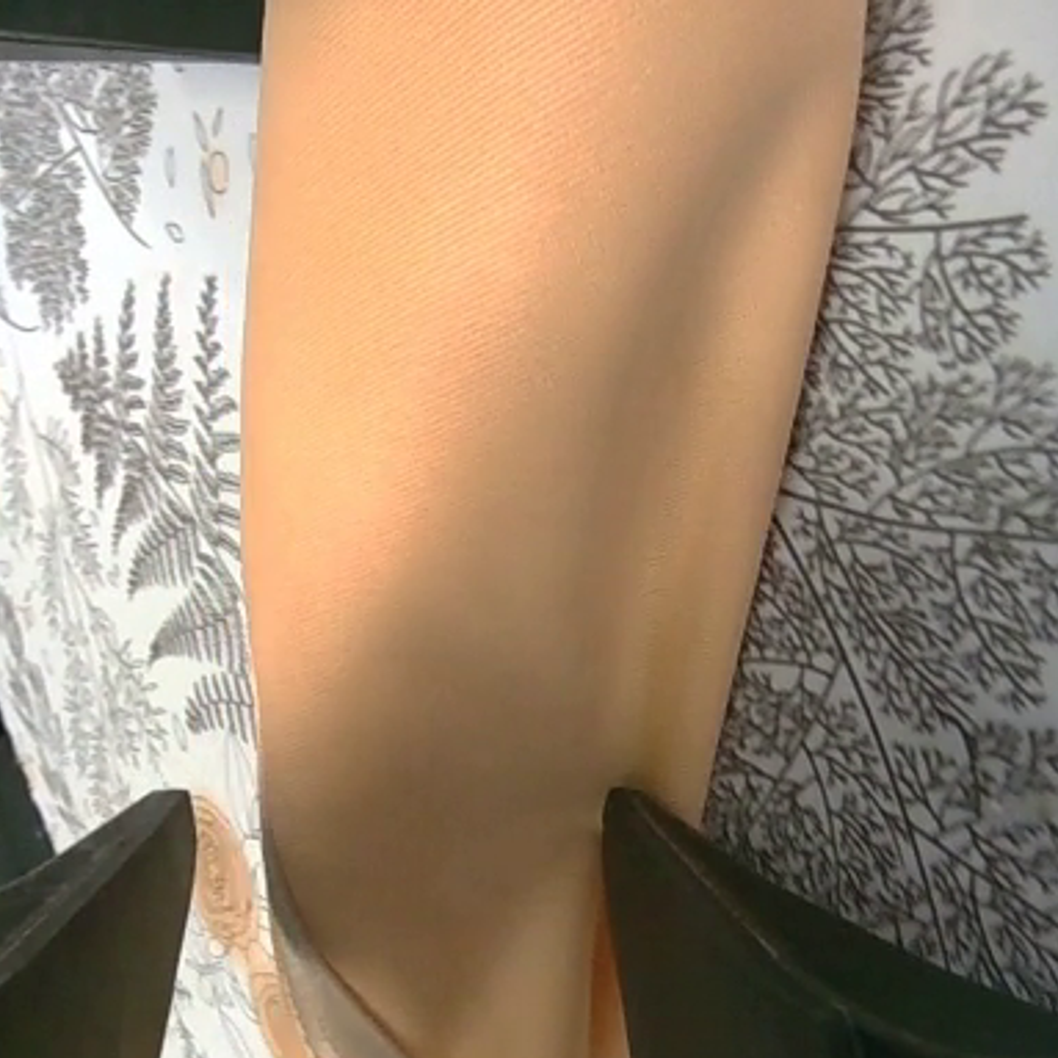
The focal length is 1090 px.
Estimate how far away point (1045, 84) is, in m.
0.095
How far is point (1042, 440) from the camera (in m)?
0.101
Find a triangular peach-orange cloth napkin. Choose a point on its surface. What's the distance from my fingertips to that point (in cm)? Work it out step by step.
Where the fingertips would meet: at (397, 815), depth ≈ 14.9 cm
Triangular peach-orange cloth napkin: at (545, 219), depth ≈ 10.6 cm
Forward = object depth − fingertip depth = 10.6 − 14.9 = -4.3 cm
Right of the fingertips ≈ 1.5 cm
Down from the fingertips ≈ -6.4 cm
Straight-line distance = √(forward² + right² + down²) = √((-4.3)² + 1.5² + (-6.4)²) = 7.9 cm
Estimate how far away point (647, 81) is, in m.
0.100
